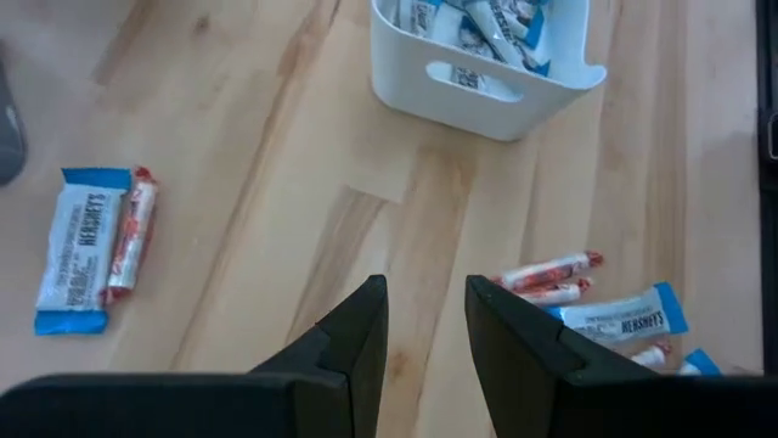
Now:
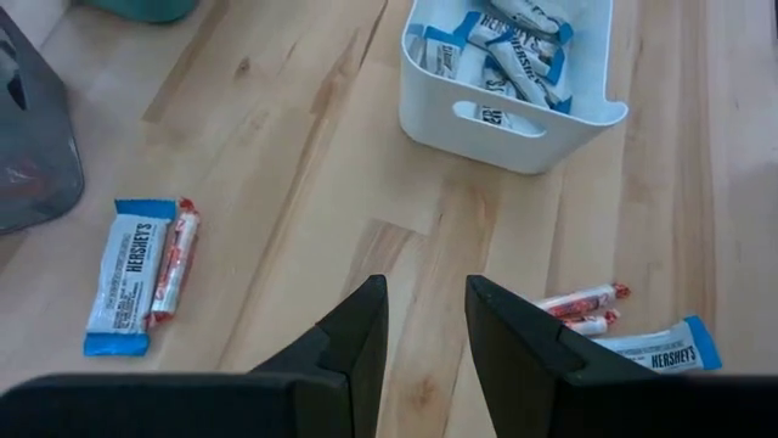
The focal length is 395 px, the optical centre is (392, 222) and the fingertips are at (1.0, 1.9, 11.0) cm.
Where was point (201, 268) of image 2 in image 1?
[161, 240]
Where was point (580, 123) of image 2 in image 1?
[557, 86]
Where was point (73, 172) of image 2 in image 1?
[12, 137]
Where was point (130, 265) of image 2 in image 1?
[83, 239]
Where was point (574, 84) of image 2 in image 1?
[553, 47]
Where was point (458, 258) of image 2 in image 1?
[433, 228]
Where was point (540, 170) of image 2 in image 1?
[516, 137]
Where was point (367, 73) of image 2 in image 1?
[337, 33]
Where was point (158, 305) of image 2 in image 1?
[115, 281]
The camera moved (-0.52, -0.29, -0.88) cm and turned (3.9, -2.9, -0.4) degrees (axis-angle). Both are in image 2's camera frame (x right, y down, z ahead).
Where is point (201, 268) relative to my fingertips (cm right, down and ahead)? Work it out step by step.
In image 1: (161, 240)
Lens distortion: small, but the parallax is too slight for a reliable depth
Depth by eye ~ 24.6 cm
Right of the camera = (x - centre x) * depth / focal length = (201 - 392) * 24.6 / 395 = -11.9 cm
Down from the camera = (y - centre y) * depth / focal length = (268 - 222) * 24.6 / 395 = 2.9 cm
Offset = (right, down, depth) - fingertips = (-11.9, 2.9, 24.6) - (1.0, 1.9, 11.0) = (-12.9, 1.0, 13.6) cm
Between the fingers? no
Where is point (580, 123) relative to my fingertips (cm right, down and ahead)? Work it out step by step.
In image 1: (557, 86)
Lens distortion: small
With the camera's turn undone = (557, 86) rotated by (-3.9, 2.9, 0.4) degrees = (578, 114)
Shift in y = 114 - 123 = -9 px, too small to triangulate
Depth by eye ~ 21.9 cm
Right of the camera = (x - centre x) * depth / focal length = (580 - 392) * 21.9 / 395 = 10.4 cm
Down from the camera = (y - centre y) * depth / focal length = (123 - 222) * 21.9 / 395 = -5.5 cm
Offset = (right, down, depth) - fingertips = (10.4, -5.5, 21.9) - (1.0, 1.9, 11.0) = (9.4, -7.4, 10.9) cm
Between the fingers? no
